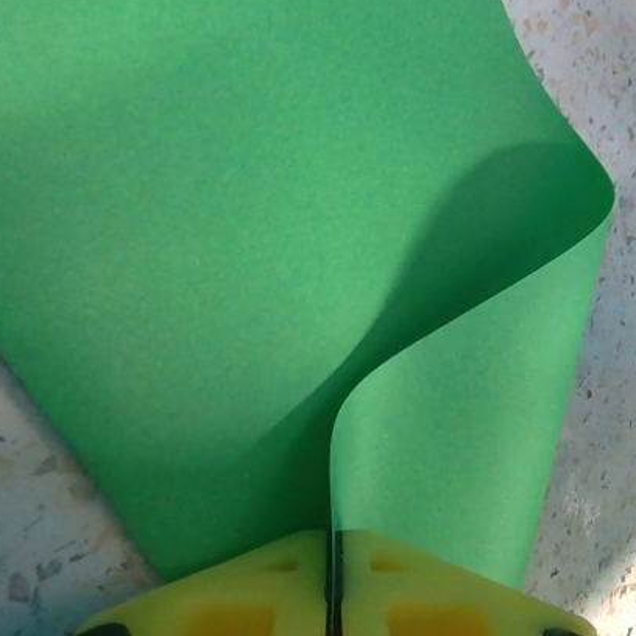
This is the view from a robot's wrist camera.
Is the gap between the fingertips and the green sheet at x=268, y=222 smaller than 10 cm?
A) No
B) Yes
B
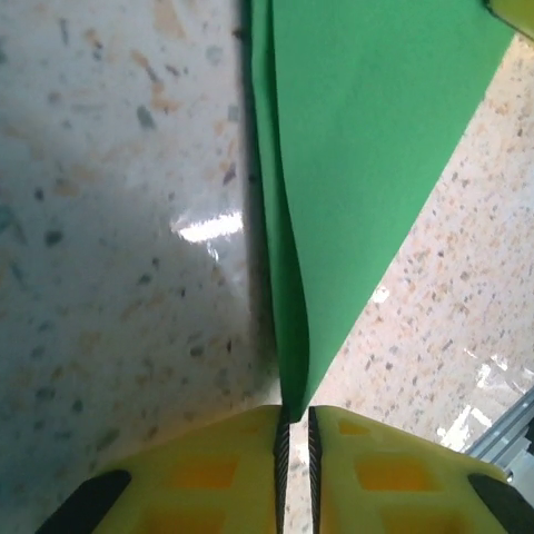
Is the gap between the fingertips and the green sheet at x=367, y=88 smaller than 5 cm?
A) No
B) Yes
A
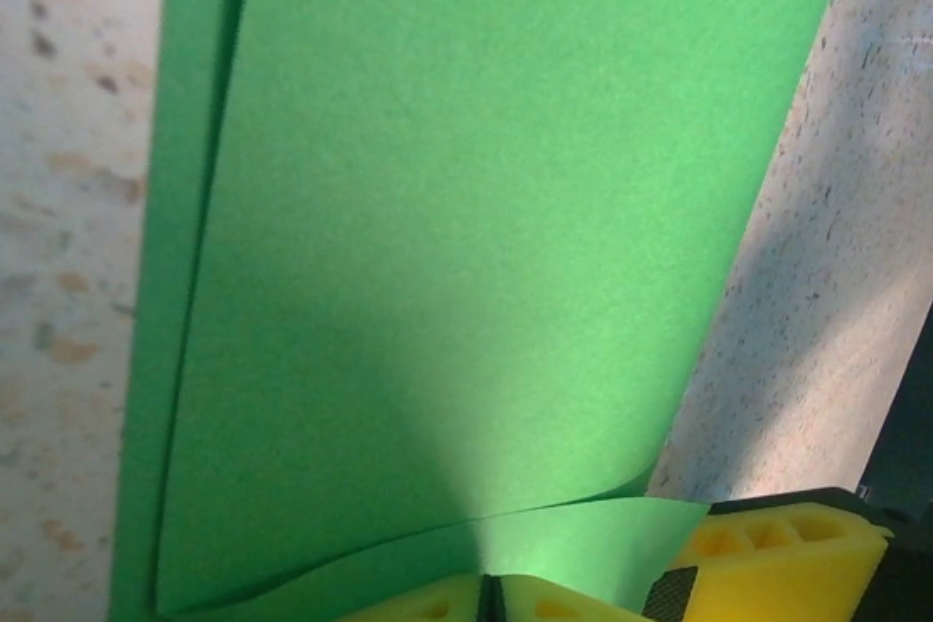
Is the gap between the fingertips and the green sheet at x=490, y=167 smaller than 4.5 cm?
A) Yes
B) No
B
